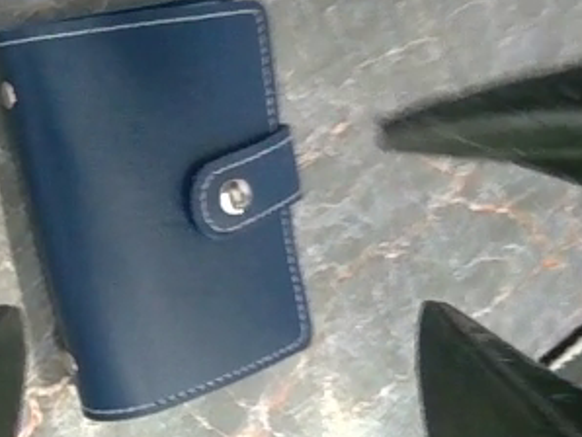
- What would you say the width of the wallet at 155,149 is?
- 7.6 cm
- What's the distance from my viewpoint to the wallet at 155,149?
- 21.8 cm
